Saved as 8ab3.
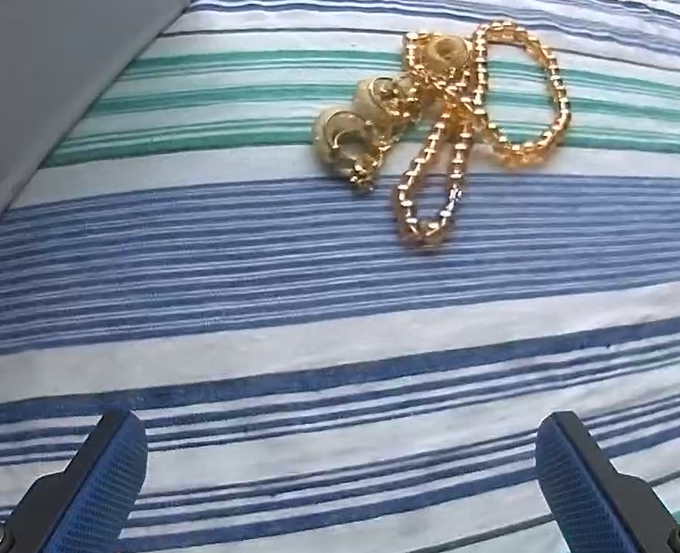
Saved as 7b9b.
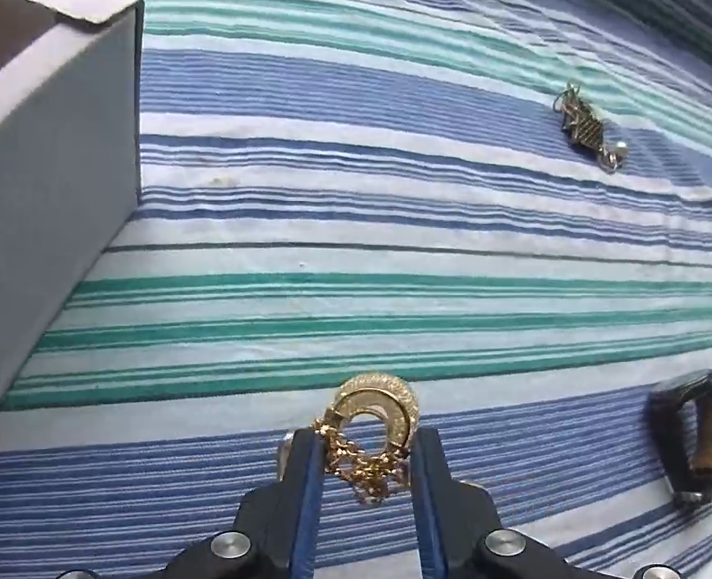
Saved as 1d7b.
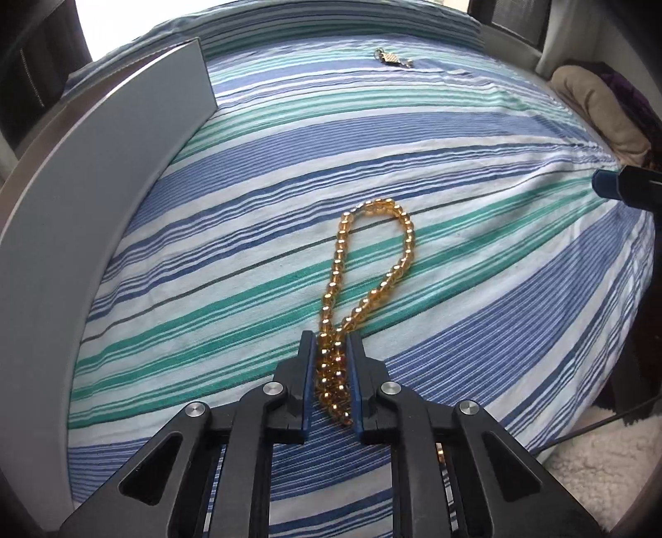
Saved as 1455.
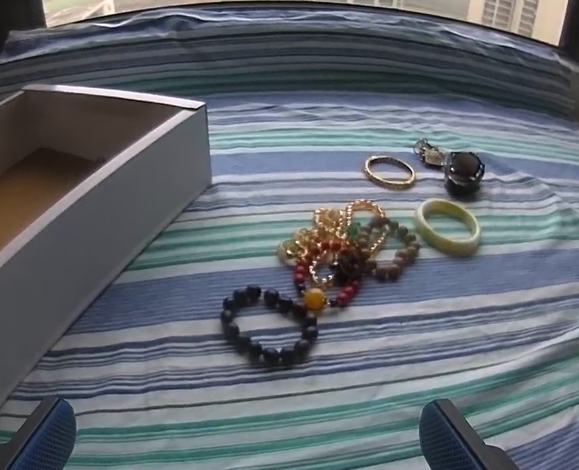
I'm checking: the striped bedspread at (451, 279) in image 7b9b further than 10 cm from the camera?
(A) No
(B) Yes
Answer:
(B) Yes
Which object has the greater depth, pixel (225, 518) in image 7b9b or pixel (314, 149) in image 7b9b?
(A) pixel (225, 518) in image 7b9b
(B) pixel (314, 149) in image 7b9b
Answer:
(B) pixel (314, 149) in image 7b9b
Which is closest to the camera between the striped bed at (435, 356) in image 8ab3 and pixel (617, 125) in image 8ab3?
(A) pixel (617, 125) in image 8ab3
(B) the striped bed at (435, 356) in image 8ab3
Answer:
(B) the striped bed at (435, 356) in image 8ab3
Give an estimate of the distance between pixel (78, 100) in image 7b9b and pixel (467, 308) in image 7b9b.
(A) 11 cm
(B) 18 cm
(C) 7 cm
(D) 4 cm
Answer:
(B) 18 cm
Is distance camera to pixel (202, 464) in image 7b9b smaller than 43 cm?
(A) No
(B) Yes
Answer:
(B) Yes
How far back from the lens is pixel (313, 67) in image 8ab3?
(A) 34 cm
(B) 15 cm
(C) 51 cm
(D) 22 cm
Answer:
(D) 22 cm
